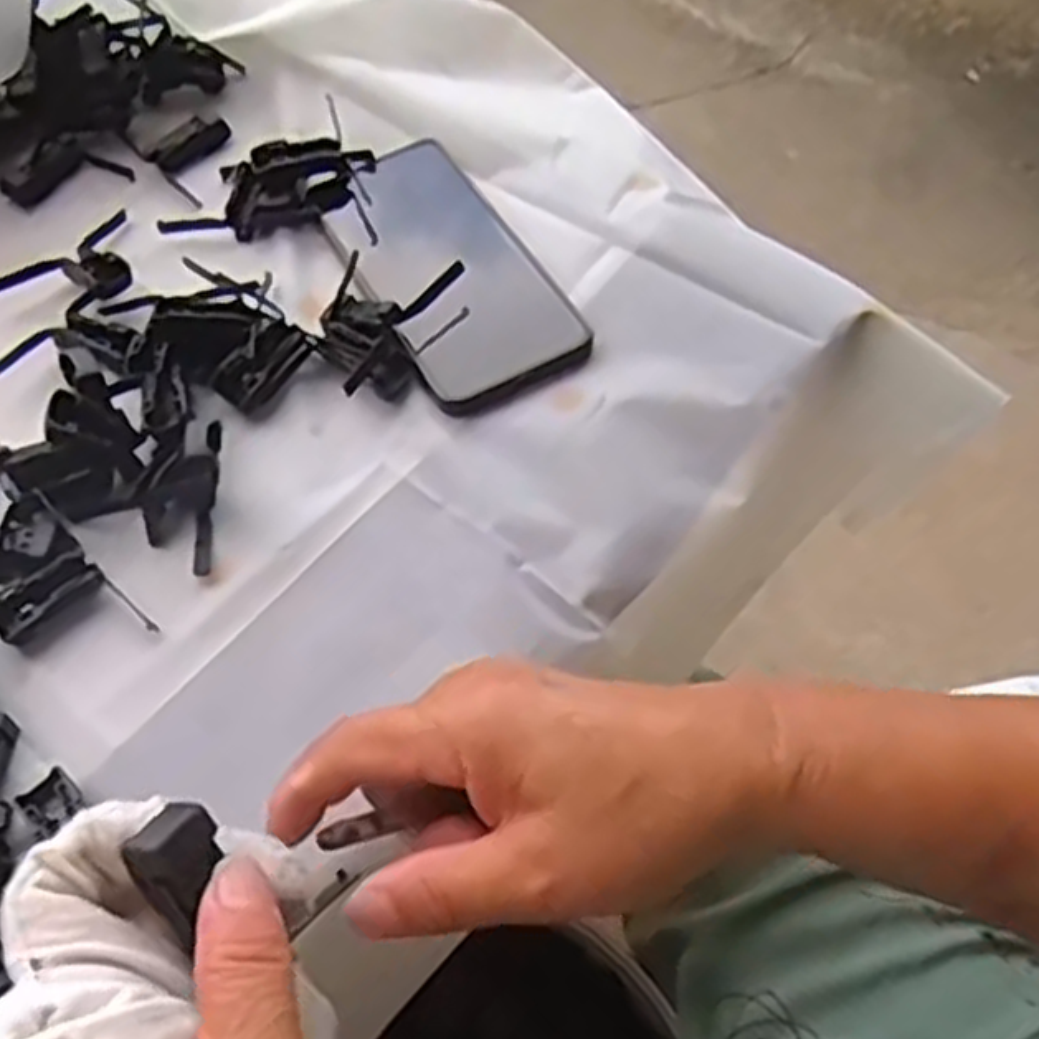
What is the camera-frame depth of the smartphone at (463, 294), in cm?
52.3
